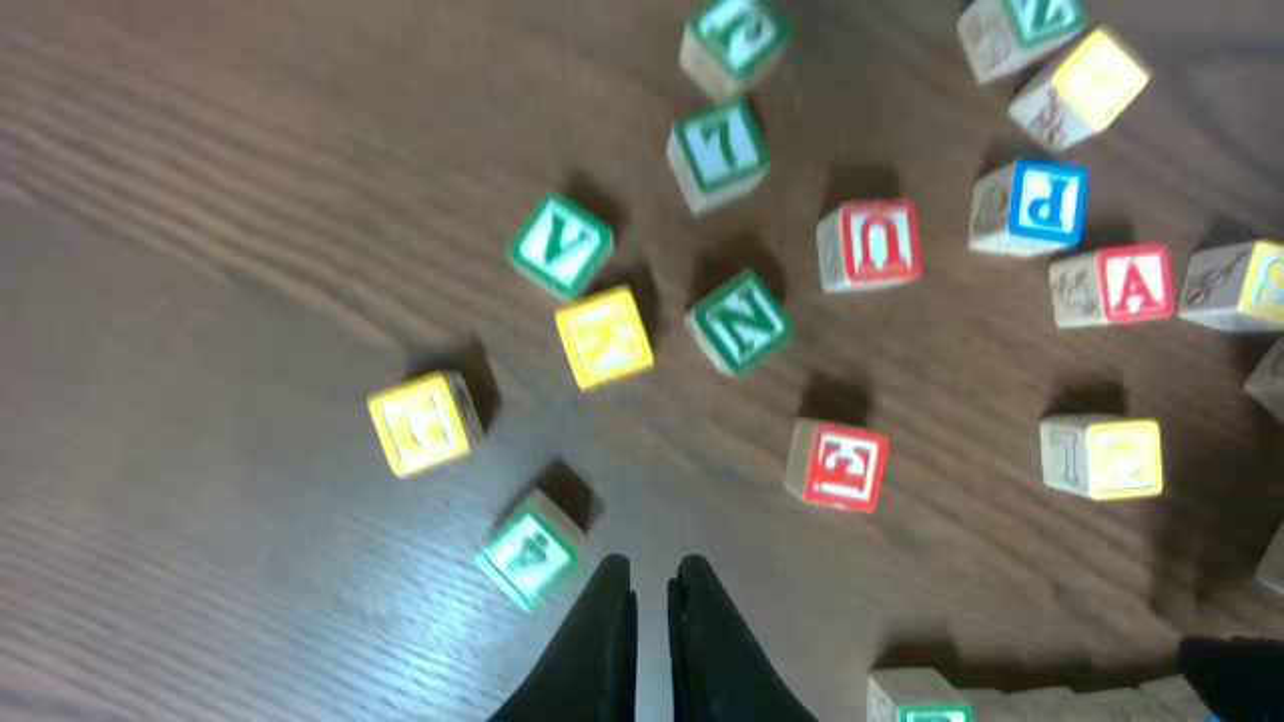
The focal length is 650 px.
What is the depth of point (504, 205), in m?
0.273
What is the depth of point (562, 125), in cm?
27.4
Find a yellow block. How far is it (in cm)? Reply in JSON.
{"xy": [598, 321], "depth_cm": 24.4}
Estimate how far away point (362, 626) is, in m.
0.270
